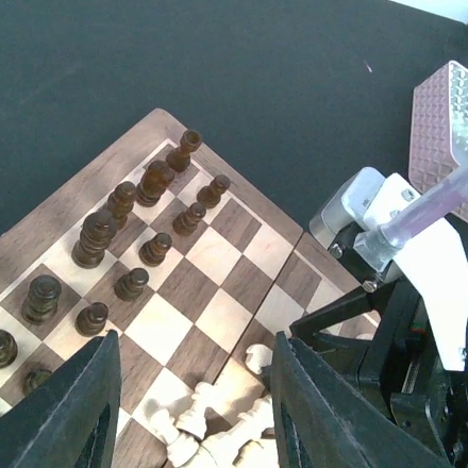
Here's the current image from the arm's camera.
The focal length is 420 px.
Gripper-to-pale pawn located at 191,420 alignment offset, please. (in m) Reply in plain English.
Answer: Shift it 0.003 metres to the left and 0.115 metres down.
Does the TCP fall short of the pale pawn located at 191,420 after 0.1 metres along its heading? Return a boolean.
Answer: False
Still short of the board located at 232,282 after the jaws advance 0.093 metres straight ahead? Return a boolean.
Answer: True
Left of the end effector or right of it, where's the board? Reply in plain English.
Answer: Right.
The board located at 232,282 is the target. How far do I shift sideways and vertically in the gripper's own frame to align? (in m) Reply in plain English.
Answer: To line the gripper up with the board located at 232,282 in its own frame, it should move 0.021 metres to the right and 0.085 metres down.
